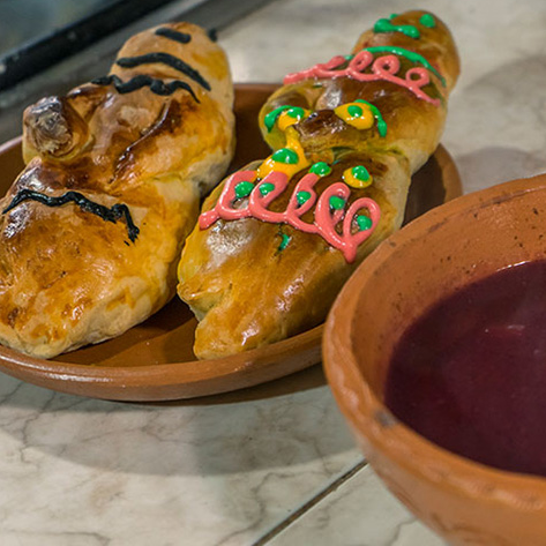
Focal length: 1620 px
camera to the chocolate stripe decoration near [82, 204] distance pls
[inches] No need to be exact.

It's roughly 25 in from the lens.

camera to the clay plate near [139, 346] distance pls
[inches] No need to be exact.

It's roughly 25 in from the lens.

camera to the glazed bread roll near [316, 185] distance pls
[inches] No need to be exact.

It's roughly 24 in from the lens.

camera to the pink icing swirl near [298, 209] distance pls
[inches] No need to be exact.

It's roughly 24 in from the lens.

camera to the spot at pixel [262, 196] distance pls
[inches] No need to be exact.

It's roughly 24 in from the lens.

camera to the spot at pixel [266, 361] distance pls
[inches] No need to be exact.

It's roughly 23 in from the lens.

